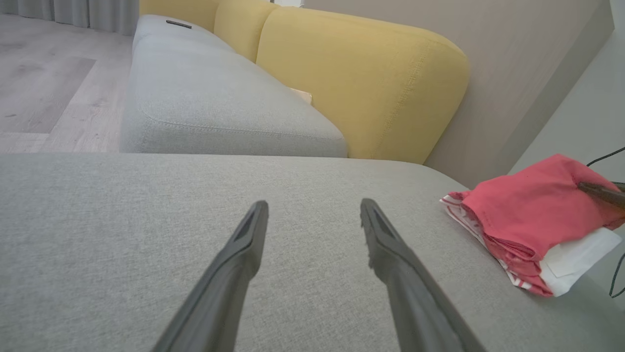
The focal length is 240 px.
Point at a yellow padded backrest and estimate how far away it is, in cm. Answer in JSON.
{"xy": [366, 83], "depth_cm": 72.3}
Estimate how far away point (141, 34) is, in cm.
121.4
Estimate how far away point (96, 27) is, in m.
2.46
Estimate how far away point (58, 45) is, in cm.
164.8
